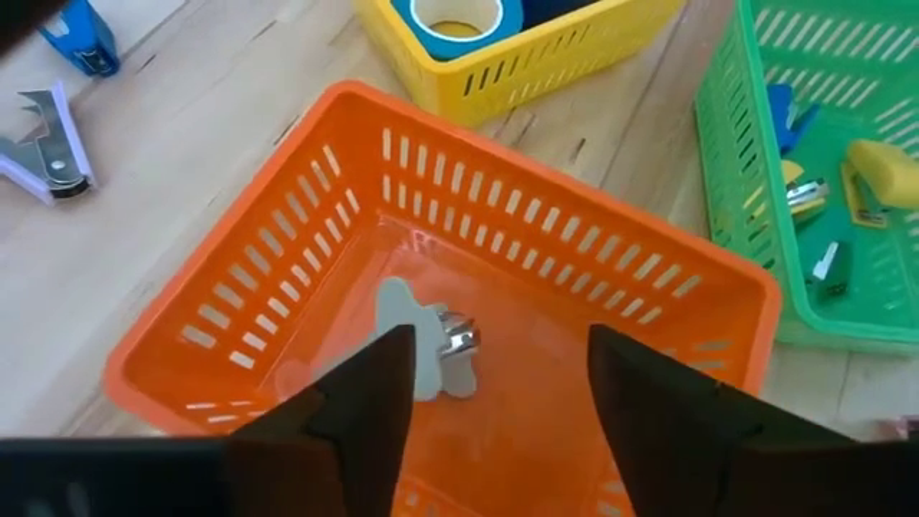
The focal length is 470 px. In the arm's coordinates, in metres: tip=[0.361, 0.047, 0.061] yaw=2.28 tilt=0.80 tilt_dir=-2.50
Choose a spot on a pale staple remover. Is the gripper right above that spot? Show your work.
Pale staple remover: pixel (427, 349)
Going straight down, the gripper lands at: (478, 394)
Gap right in the image ~ -0.018 m
Gap up in the image ~ 0.005 m
Image right, in the arm's axes = (cos(yaw), sin(yaw)) = (cos(2.28), sin(2.28)) = (-0.651, 0.759)
Image up, in the arm's axes = (-sin(yaw), cos(yaw)) = (-0.759, -0.651)
Move = gap right * image right + gap up * image up = -0.018 * (-0.651, 0.759) + 0.005 * (-0.759, -0.651) = (0.008, -0.017) m
Target = tip + move = (0.361, 0.047) + (0.008, -0.017) = (0.369, 0.030) m
Length of the move = sqrt(0.008**2 + (-0.017)**2) = 0.019 m
Lined up (within 0.02 m)? 0.019 < 0.02, so yes
